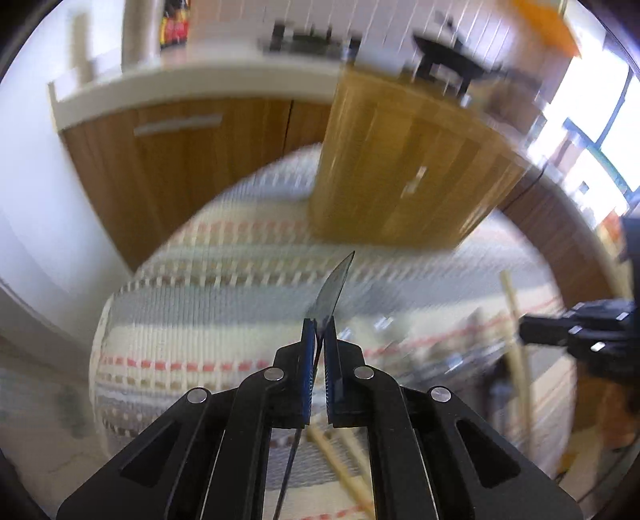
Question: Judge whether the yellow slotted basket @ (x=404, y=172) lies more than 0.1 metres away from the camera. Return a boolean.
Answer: True

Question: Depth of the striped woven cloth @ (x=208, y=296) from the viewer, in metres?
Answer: 0.182 metres.

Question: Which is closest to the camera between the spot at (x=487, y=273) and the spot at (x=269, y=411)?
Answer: The spot at (x=269, y=411).

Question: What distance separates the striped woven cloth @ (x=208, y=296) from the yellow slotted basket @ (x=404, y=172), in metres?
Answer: 0.177 metres.

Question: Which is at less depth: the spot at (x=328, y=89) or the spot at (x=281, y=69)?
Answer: The spot at (x=281, y=69).

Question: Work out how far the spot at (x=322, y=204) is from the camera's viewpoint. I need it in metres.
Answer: 0.199 metres.

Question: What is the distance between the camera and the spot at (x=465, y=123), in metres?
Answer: 0.119 metres.

